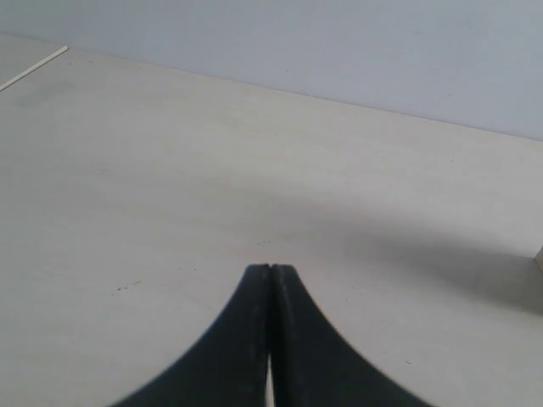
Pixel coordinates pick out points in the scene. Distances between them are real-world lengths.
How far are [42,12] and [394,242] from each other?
2.000 feet

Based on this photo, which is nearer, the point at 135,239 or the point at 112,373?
the point at 112,373

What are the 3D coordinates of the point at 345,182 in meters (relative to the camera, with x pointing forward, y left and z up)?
(0.480, -0.087, 0.002)

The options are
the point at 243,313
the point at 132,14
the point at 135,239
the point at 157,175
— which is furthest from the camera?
the point at 132,14

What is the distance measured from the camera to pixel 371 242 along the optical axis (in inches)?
15.93

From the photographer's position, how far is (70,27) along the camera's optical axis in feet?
2.126

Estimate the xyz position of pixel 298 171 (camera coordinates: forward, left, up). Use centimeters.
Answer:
(48.4, -3.3, 1.5)

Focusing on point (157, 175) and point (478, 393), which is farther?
point (157, 175)

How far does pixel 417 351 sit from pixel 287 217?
0.538 feet

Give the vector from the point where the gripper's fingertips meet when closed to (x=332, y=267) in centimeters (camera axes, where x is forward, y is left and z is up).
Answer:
(24.8, -5.3, -4.1)

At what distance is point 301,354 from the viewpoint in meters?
0.073

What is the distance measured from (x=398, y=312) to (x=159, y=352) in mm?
187

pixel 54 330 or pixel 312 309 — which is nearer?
pixel 312 309

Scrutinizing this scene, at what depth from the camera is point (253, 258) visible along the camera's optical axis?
1.186ft

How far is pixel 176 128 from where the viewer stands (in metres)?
0.518

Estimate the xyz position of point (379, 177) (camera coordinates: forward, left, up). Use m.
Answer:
(0.502, -0.132, 0.008)

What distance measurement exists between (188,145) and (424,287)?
0.294 meters

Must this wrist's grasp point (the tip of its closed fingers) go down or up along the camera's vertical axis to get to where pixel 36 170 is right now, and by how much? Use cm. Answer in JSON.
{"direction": "up", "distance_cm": 4.6}

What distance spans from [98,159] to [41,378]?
0.237 m

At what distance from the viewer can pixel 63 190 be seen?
1.287 feet

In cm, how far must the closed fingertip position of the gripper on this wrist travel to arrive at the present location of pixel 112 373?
19.6

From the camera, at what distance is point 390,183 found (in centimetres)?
49.5

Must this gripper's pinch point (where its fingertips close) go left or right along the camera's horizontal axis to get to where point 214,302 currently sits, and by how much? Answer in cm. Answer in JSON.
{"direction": "left", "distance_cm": 4.4}

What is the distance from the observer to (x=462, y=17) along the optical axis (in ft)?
1.889

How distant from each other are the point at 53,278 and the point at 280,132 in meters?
0.326

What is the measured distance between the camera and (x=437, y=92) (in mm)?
642

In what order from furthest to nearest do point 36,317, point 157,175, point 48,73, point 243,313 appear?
point 48,73 → point 157,175 → point 36,317 → point 243,313
